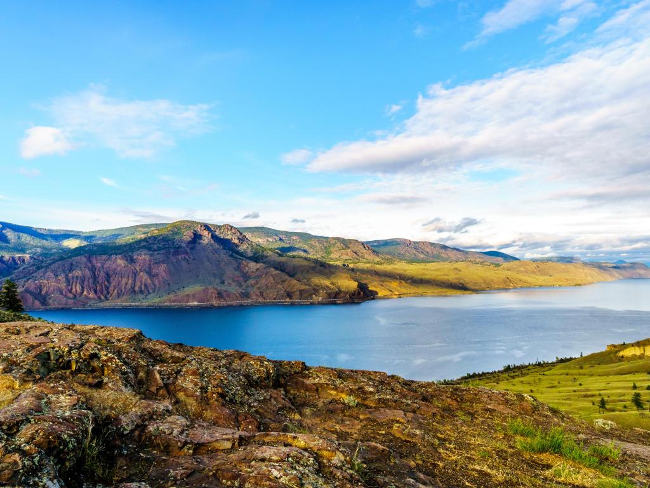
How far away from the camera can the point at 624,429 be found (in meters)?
15.6

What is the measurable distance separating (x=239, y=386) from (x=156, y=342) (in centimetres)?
447

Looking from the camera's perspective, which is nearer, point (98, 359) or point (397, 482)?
point (397, 482)

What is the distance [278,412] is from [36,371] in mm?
6737

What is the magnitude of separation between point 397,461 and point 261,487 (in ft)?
14.6

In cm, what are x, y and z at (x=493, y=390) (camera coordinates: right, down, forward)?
(823, 715, 1672)

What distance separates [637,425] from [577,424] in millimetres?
25103

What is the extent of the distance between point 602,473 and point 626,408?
49.3 m

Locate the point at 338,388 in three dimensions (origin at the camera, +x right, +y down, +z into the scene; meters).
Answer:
(0.55, 5.81, 13.77)

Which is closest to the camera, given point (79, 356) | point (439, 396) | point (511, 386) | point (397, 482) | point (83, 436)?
point (83, 436)

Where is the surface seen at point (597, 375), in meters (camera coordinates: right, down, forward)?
(62.17, 30.03, 78.06)

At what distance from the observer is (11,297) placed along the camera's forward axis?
5469cm

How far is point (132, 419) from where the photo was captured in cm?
797

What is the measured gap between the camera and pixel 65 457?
5.66m

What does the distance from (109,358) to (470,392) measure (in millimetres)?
14974

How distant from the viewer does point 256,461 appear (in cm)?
664

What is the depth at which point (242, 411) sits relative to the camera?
33.6 feet

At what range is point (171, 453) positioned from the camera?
7.25 m

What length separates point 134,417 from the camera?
317 inches

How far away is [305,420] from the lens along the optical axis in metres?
11.2

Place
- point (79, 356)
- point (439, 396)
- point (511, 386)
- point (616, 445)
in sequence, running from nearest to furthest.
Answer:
point (79, 356)
point (616, 445)
point (439, 396)
point (511, 386)

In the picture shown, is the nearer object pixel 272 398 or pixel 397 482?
pixel 397 482

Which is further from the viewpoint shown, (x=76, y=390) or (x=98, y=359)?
(x=98, y=359)
